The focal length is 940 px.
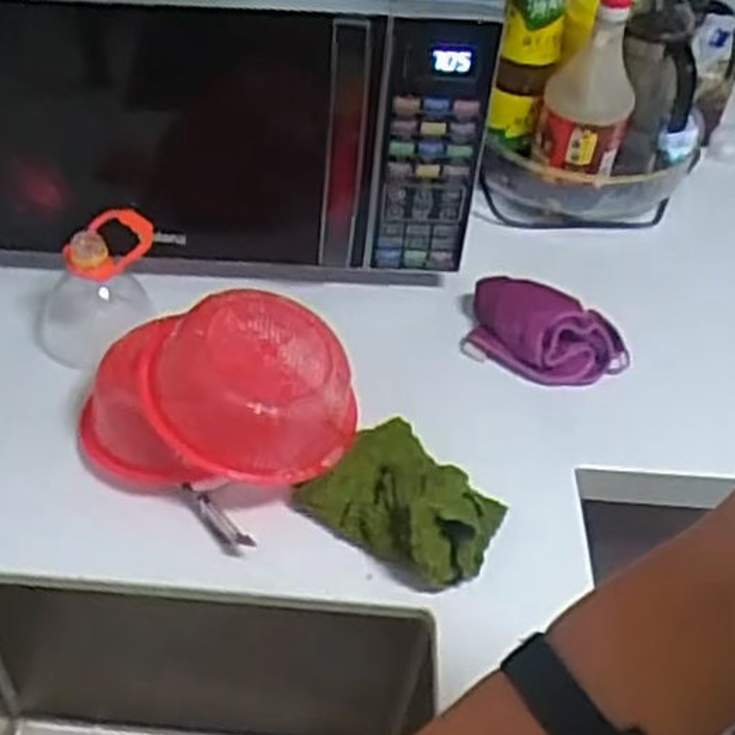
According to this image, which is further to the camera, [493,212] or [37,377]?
[493,212]

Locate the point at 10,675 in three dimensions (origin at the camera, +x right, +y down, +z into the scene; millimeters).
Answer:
(-303, 262, 790)

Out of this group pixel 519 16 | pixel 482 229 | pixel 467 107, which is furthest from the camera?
pixel 482 229

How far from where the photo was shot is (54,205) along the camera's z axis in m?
0.869

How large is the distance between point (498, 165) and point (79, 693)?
662 millimetres

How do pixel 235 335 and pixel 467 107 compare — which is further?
pixel 467 107

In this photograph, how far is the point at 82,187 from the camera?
0.857 m

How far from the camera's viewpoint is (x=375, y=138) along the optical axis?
2.638ft

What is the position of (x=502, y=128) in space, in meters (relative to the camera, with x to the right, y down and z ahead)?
(0.143, -0.255, 1.014)

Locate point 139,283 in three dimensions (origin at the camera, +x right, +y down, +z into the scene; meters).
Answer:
(-0.214, -0.080, 0.876)

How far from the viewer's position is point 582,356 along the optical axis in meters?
0.867

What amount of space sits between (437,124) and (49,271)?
0.387 m

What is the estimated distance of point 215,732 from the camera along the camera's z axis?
0.818m

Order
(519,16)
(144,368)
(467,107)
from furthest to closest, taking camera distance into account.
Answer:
(519,16)
(467,107)
(144,368)

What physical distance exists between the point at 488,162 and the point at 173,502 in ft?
1.671

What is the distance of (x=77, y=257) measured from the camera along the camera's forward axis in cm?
79.8

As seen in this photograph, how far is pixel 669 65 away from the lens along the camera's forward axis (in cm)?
98.2

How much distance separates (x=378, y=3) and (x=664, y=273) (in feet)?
1.739

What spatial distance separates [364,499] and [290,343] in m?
0.131

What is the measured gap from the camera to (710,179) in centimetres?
107.7

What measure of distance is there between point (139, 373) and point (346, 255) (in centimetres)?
28.1

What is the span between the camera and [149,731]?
81.4 centimetres

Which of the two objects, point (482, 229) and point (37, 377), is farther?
point (482, 229)
